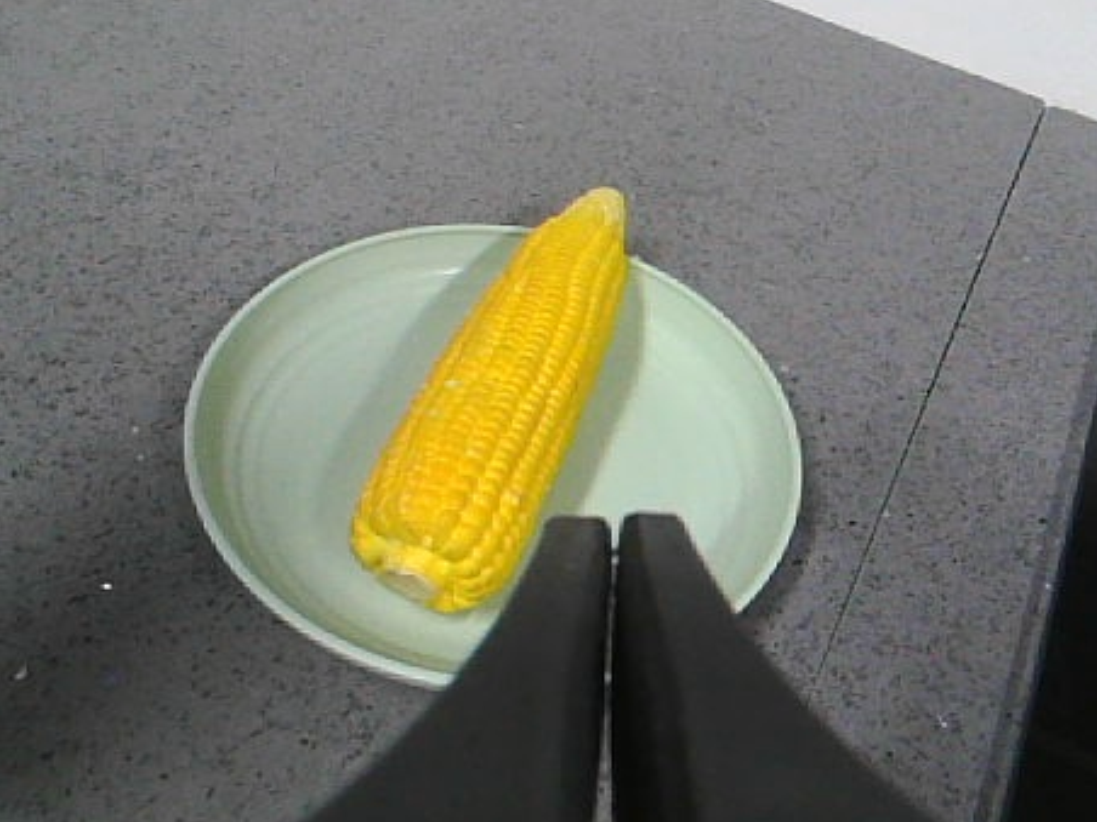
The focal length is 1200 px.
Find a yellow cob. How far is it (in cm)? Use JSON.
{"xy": [464, 474], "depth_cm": 34.0}
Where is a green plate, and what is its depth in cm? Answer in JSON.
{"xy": [309, 379], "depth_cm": 40.5}
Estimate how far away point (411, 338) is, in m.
0.429
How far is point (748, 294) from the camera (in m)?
0.494
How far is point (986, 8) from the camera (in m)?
0.648
